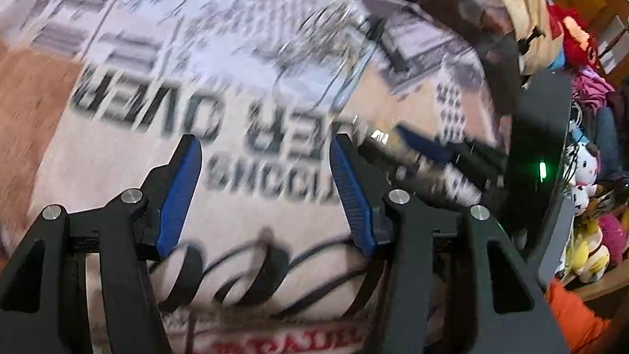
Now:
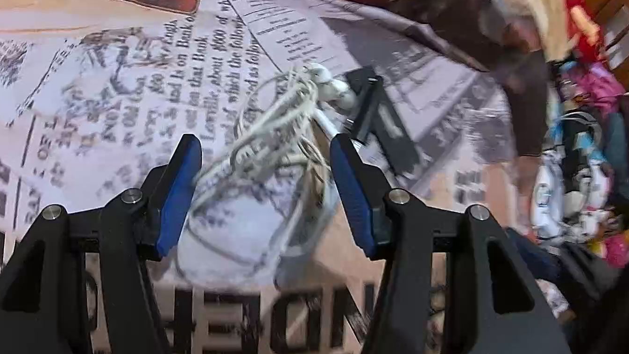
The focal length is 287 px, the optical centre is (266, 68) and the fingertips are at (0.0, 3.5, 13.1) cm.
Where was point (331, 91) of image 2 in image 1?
[355, 21]
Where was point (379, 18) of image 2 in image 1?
[386, 0]
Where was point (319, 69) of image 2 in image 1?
[349, 11]
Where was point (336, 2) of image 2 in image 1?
out of view
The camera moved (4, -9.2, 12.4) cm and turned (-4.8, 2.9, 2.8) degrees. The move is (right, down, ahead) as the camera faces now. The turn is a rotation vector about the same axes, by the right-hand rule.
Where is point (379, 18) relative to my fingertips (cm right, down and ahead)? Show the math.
Same point in image 1: (386, 0)
Lens distortion: too large to triangulate
Estimated depth: about 25.6 cm
Right of the camera: about 10.8 cm
Down from the camera: about -4.8 cm
Offset = (right, down, depth) - fingertips = (10.8, -4.8, 25.6) - (0.0, 3.5, 13.1) = (10.8, -8.3, 12.5) cm
Is that point where the fingertips would close? no
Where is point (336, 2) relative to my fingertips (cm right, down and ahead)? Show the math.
Same point in image 1: out of view, so can't triangulate
Estimated depth: about 27.8 cm
Right of the camera: about 7.1 cm
Down from the camera: about -6.7 cm
Offset = (right, down, depth) - fingertips = (7.1, -6.7, 27.8) - (0.0, 3.5, 13.1) = (7.1, -10.2, 14.7) cm
Is that point where the fingertips would close? no
